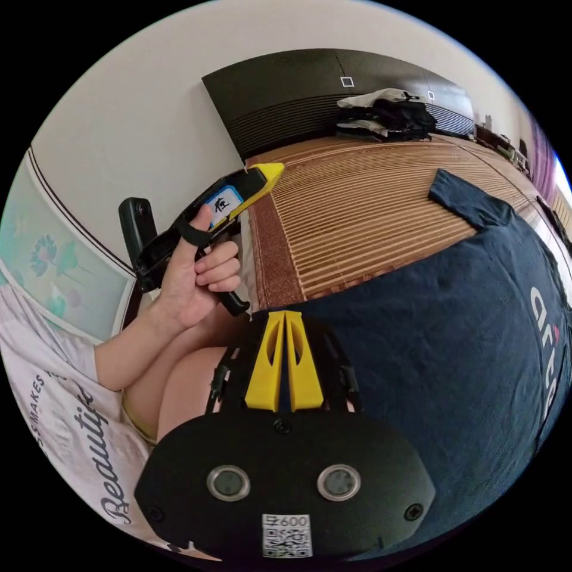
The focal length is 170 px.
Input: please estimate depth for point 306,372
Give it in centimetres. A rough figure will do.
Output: 7
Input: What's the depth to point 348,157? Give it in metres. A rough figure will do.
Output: 0.39
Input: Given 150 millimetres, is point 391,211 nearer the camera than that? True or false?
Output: false
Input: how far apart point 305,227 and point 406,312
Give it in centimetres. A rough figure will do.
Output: 20
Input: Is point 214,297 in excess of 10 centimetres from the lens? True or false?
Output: true
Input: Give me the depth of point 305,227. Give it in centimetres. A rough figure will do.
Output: 26
